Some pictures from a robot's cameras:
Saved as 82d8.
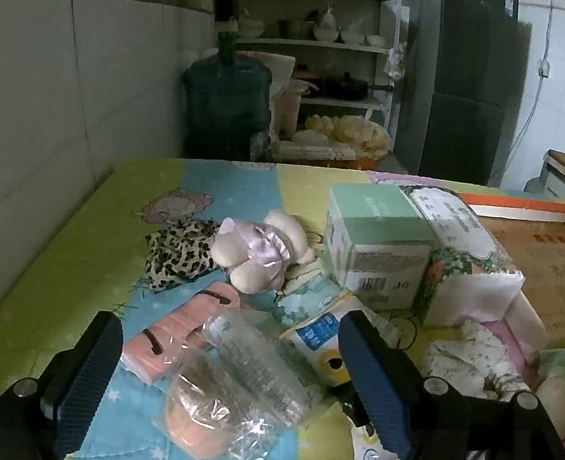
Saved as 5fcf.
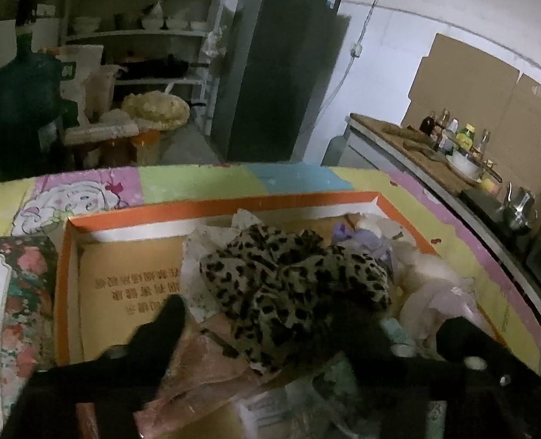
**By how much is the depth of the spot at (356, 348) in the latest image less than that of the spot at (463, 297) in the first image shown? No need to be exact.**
16 cm

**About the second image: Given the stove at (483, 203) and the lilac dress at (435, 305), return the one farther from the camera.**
the stove

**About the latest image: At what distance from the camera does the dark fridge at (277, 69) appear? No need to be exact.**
around 160 cm

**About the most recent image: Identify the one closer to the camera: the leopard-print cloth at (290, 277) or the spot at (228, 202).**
the leopard-print cloth at (290, 277)

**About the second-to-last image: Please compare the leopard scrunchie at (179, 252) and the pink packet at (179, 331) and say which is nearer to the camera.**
the pink packet

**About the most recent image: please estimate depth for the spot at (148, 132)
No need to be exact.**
around 75 cm

